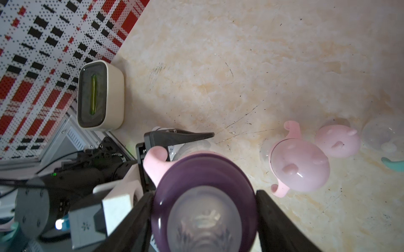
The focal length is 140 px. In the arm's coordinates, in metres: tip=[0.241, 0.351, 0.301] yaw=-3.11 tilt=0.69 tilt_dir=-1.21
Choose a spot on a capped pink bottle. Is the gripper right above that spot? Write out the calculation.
Capped pink bottle: pixel (299, 166)
Going straight down, the gripper lands at: (233, 165)
Offset right in the picture ≈ 0.094 m
Offset up in the picture ≈ 0.017 m
Picture right, in the arm's axes = (cos(yaw), sin(yaw)) = (cos(-3.11), sin(-3.11)) = (-1.000, -0.032)
Picture up, in the arm's axes = (-sin(yaw), cos(yaw)) = (0.032, -1.000)
Move = offset right × picture right + offset up × picture up = 0.094 × (-1.000, -0.032) + 0.017 × (0.032, -1.000) = (-0.093, -0.020) m
New position = tip + move = (0.241, 0.351) + (-0.093, -0.020) = (0.148, 0.331) m
Distance to move = √((-0.093)² + (-0.020)²) = 0.095 m
Lined up (within 0.02 m)? 0.095 ≥ 0.02, so no
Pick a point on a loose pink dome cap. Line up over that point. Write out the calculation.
Loose pink dome cap: pixel (337, 141)
Going straight down, the gripper lands at: (233, 165)
Offset right in the picture ≈ 0.209 m
Offset up in the picture ≈ 0.053 m
Picture right, in the arm's axes = (cos(yaw), sin(yaw)) = (cos(-3.11), sin(-3.11)) = (-1.000, -0.032)
Picture up, in the arm's axes = (-sin(yaw), cos(yaw)) = (0.032, -1.000)
Move = offset right × picture right + offset up × picture up = 0.209 × (-1.000, -0.032) + 0.053 × (0.032, -1.000) = (-0.207, -0.060) m
New position = tip + move = (0.241, 0.351) + (-0.207, -0.060) = (0.034, 0.291) m
Distance to move = √((-0.207)² + (-0.060)²) = 0.216 m
Lined up to begin with (within 0.02 m)? 0.216 ≥ 0.02, so no
